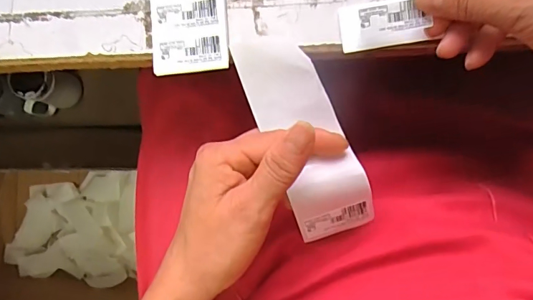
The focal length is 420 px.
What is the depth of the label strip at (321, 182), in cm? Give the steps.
Opposite edges: (266, 41), (343, 231)
Real size ≈ 13.5 cm
Size in pixels = √((343 − 266)² + (231 − 41)²) = 205 px
Distance from the camera = focal length × real size / size in pixels = 420 × 13.5 / 205 = 27.7 cm
